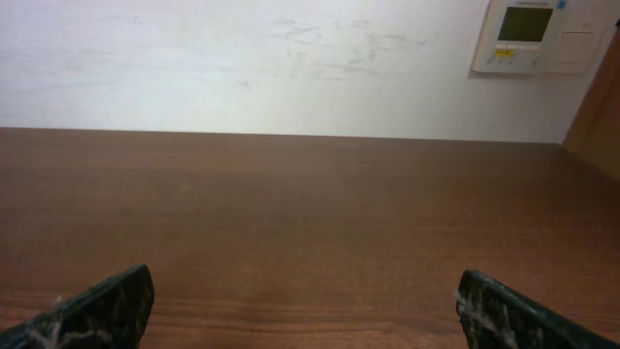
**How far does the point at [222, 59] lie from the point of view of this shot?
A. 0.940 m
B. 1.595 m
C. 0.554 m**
C. 0.554 m

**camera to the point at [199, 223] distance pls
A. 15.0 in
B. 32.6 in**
A. 15.0 in

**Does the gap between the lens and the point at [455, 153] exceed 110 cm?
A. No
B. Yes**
A. No

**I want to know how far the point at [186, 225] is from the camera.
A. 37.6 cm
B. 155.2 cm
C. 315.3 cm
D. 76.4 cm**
A. 37.6 cm

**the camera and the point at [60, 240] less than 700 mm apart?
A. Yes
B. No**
A. Yes

